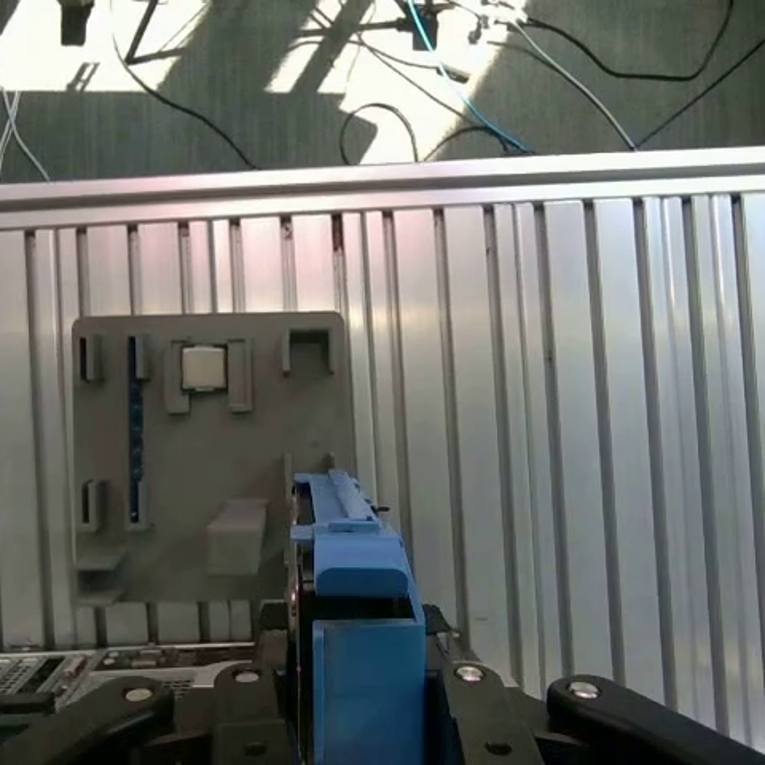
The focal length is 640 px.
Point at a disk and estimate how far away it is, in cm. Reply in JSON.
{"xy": [349, 582], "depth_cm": 12.2}
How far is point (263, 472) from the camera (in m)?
0.48
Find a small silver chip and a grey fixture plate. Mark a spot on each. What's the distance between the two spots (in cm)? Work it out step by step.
Small silver chip: at (203, 368), depth ≈ 47.2 cm
Grey fixture plate: at (206, 462), depth ≈ 47.9 cm
Gap across the image ≈ 7.1 cm
Depth gap = 47.9 − 47.2 = 0.7 cm
Distance = √(gap across the image² + depth gap²) = √(7.1² + 0.7²) = 7.1 cm
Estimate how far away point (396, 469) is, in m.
0.49
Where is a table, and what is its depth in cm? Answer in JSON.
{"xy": [598, 399], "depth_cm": 49.4}
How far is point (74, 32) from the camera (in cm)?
133.1
